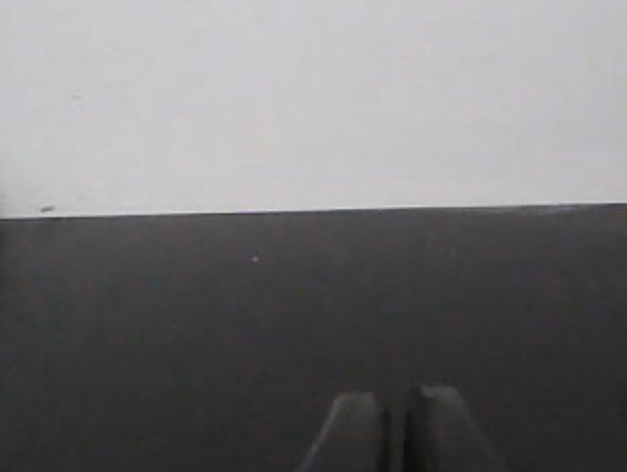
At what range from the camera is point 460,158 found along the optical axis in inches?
34.23

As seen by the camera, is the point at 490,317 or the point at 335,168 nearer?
the point at 490,317

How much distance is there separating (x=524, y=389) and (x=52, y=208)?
21.16 inches

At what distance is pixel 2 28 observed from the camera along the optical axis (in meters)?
0.89

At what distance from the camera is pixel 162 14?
860mm

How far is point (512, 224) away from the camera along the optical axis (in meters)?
0.82

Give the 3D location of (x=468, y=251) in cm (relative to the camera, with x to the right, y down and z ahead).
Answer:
(12.3, 1.3, 76.6)

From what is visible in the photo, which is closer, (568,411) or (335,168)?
(568,411)

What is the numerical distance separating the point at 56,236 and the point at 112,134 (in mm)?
104

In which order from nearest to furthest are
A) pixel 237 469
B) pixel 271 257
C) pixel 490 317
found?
pixel 237 469 → pixel 490 317 → pixel 271 257

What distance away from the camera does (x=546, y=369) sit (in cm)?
57.4

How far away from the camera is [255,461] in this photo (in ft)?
1.67

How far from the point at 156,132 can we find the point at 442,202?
266 millimetres

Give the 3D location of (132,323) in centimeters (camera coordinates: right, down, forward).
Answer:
(-12.2, 6.0, 68.5)

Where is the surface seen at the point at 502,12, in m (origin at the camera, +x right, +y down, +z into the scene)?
(0.161, -0.189, 0.820)

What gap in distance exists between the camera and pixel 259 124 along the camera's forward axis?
2.897 ft

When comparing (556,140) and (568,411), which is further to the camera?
(556,140)

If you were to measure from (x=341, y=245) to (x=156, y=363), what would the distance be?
0.727 feet

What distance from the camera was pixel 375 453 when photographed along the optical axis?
0.10 metres

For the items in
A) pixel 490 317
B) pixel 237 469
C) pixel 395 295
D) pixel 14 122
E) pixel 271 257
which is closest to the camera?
pixel 237 469

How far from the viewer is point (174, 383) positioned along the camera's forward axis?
0.59 m

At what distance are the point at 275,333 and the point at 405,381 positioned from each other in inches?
4.35

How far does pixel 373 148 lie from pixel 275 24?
5.40 inches
